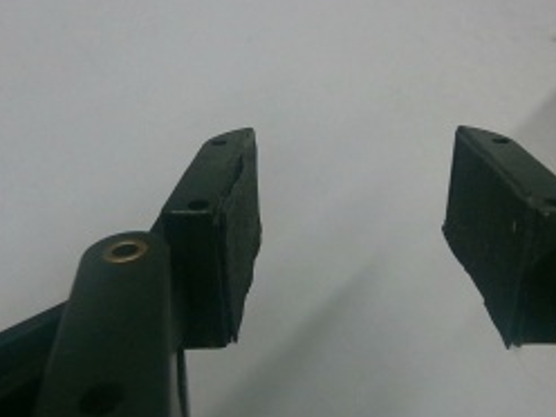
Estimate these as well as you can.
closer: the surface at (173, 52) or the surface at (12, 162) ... The surface at (12, 162)
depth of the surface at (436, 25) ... 21.0 cm
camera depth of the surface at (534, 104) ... 19.0 cm
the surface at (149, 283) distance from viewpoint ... 7.1 cm
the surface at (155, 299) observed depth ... 6.8 cm
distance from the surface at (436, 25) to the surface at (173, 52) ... 11.5 cm
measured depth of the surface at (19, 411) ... 6.9 cm
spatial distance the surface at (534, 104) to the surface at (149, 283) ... 18.0 cm
